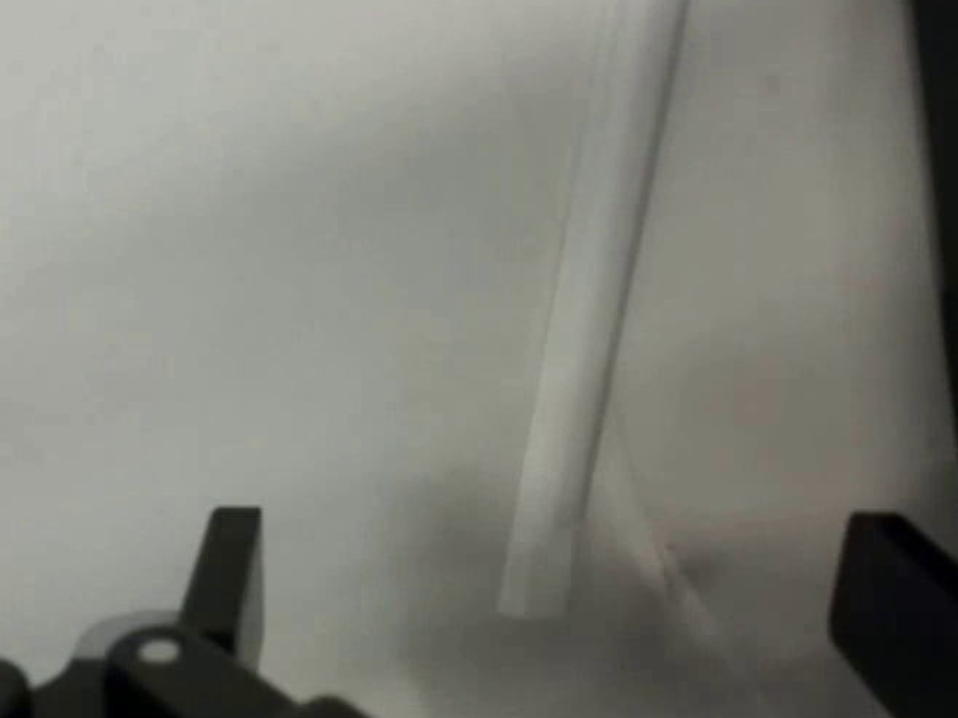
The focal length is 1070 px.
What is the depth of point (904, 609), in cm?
14.1
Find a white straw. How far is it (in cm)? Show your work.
Location: (602, 264)
Edges: (558, 255), (633, 270)
Span in pixels = √((633 − 558)² + (270 − 255)²) = 76 px
Actual span ≈ 1.4 cm
Distance from the camera = focal length × actual span ÷ span in pixels = 1070 × 1.4 ÷ 76 = 19.7 cm
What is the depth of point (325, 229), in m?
0.18
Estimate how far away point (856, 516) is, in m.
0.15
